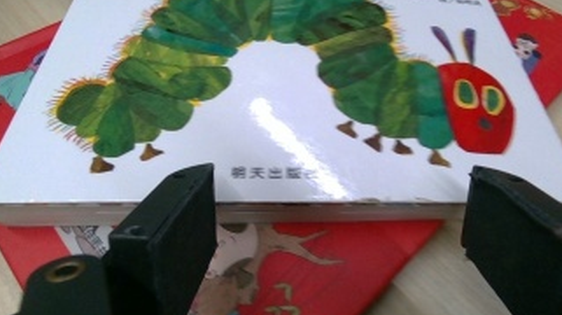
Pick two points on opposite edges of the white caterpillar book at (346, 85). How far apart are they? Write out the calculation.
Actual size ≈ 17.9 cm
Edge pixels: (28, 90), (529, 83)
Size in pixels = √((529 − 28)² + (90 − 83)²) = 501 px
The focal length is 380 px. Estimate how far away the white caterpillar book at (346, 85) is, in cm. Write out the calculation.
Depth = focal length × actual size ÷ size in pixels = 380 × 17.9 ÷ 501 = 13.6 cm
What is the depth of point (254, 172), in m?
0.113
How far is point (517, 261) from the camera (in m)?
0.072
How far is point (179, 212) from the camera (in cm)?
6.7
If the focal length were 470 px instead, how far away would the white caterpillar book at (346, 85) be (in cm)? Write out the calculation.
Depth = focal length × actual size ÷ size in pixels = 470 × 17.9 ÷ 501 = 16.8 cm
